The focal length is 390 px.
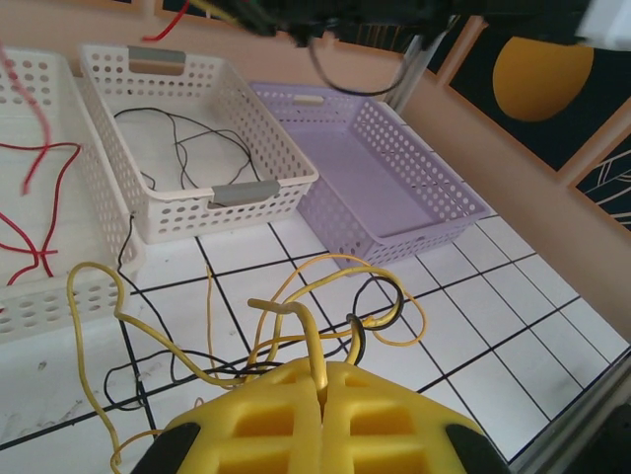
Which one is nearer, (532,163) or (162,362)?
(162,362)

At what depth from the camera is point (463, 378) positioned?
0.45 m

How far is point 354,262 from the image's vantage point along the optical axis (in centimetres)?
47.6

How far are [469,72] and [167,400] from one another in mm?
847

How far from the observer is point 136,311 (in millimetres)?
362

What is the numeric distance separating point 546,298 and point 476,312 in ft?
0.57

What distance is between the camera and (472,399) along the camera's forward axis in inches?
17.07

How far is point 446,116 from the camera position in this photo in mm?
893

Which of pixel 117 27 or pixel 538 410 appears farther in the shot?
pixel 117 27

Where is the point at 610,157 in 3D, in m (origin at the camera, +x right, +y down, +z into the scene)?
(0.511, -0.140, 0.664)

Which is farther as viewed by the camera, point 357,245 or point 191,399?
point 357,245

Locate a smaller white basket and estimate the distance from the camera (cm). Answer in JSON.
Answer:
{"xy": [267, 159], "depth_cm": 55.1}

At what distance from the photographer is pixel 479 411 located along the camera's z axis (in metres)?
0.42

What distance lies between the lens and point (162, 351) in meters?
0.34

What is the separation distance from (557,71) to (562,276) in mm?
383

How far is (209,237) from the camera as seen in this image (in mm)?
456

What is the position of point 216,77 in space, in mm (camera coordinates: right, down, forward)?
(-153, -254, 611)

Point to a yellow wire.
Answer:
[311, 337]

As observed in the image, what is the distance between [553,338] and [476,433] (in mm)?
605
